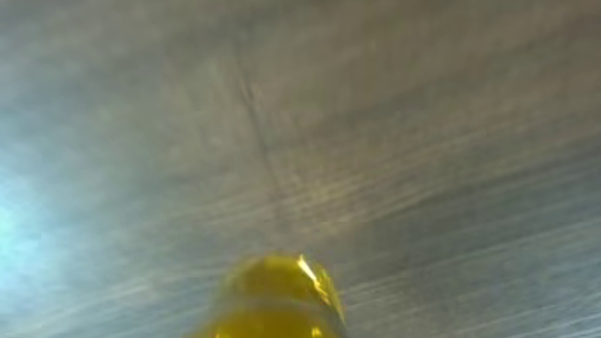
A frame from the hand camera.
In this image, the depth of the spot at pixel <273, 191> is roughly 26.7 centimetres.
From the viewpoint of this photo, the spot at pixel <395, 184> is 26.5 centimetres away.
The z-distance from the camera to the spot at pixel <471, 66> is 26.0 centimetres.
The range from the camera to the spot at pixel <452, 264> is 26.6 centimetres.
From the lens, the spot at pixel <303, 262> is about 26.3 centimetres away.
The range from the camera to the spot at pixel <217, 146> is 26.7 centimetres.
